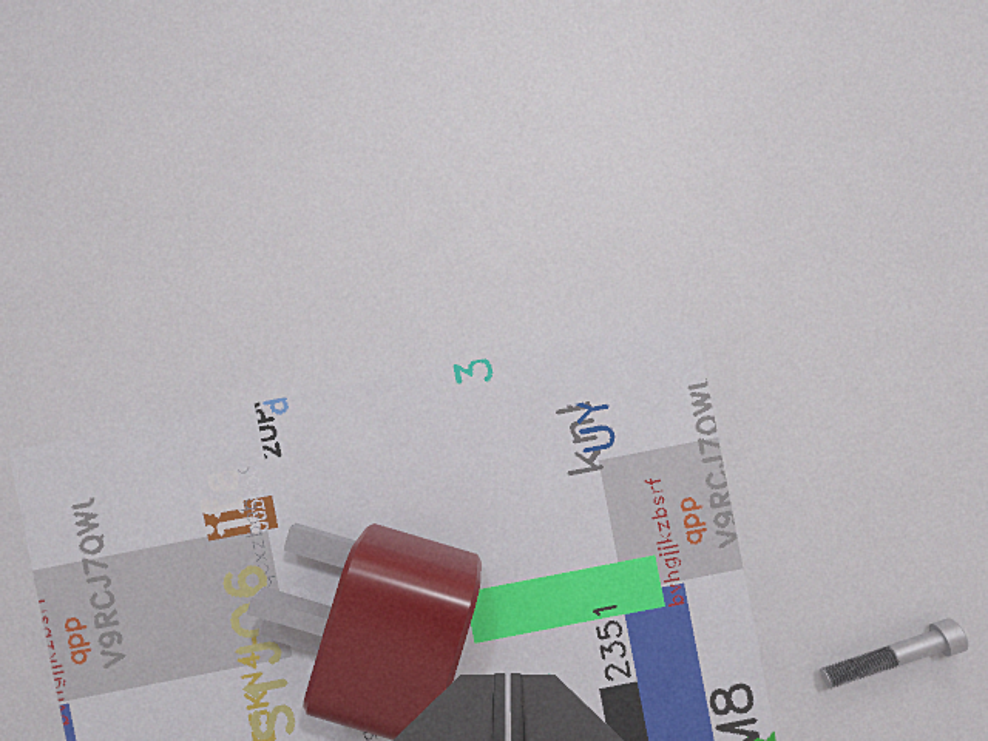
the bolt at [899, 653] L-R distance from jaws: right: 10.9 centimetres
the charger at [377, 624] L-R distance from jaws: left: 2.8 centimetres
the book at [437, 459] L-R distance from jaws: left: 1.8 centimetres
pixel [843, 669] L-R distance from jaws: right: 9.4 centimetres
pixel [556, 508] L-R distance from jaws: right: 1.3 centimetres
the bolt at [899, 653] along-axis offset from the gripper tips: 6.0 centimetres
